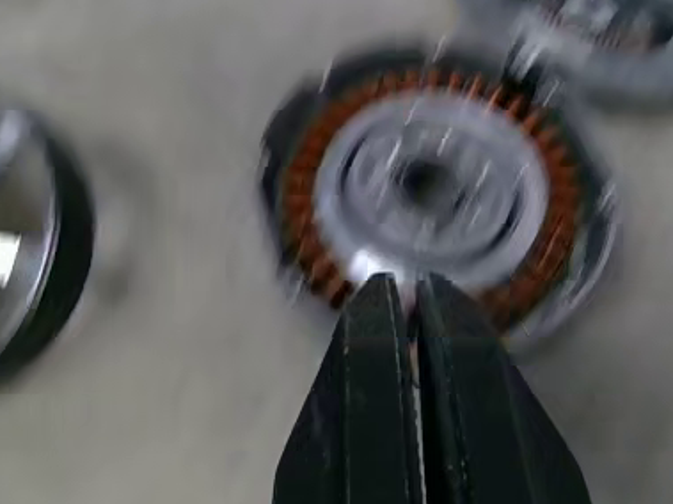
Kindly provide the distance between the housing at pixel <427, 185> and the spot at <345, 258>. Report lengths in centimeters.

About 2.6 cm.

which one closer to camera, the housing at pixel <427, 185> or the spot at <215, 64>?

Pretty sure it's the housing at pixel <427, 185>.

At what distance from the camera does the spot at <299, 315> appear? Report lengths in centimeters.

16.9 cm.

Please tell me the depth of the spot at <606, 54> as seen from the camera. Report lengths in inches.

Its depth is about 6.9 in.

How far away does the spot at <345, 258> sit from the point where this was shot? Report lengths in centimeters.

I'd say 15.5 cm.

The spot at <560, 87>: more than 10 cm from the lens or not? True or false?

true

